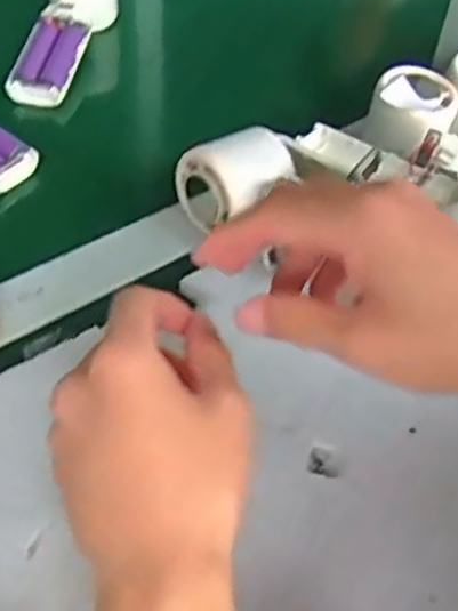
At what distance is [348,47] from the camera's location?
1.668 meters

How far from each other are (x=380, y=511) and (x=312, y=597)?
0.185 ft

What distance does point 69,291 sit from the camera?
45.1cm

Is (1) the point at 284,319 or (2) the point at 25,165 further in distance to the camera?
(2) the point at 25,165

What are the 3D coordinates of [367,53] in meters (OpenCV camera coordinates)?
(0.303, -0.551, 1.696)

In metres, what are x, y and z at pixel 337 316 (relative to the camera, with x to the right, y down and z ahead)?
(0.040, 0.004, 0.284)

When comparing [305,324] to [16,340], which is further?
[16,340]

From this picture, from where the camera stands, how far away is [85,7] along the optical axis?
0.633 metres

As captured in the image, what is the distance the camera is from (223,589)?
9.96 inches

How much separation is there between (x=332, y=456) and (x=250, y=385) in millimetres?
54

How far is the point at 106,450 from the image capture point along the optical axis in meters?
0.269

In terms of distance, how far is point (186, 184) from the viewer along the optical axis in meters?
0.479

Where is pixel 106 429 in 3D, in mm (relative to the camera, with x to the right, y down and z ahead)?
(-43, 44, 273)

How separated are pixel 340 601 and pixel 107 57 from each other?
512mm

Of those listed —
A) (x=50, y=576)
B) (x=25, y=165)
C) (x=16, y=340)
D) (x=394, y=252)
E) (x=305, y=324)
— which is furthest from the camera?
(x=25, y=165)

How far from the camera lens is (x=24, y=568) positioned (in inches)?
12.89

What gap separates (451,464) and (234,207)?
189mm

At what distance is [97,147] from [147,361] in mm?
659

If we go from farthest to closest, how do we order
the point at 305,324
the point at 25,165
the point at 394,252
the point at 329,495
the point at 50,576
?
the point at 25,165, the point at 329,495, the point at 50,576, the point at 305,324, the point at 394,252

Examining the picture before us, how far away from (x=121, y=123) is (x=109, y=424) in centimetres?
71.4

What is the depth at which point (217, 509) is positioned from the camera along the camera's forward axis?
10.45 inches

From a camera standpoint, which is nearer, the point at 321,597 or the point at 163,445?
the point at 163,445

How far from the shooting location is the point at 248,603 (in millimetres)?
317
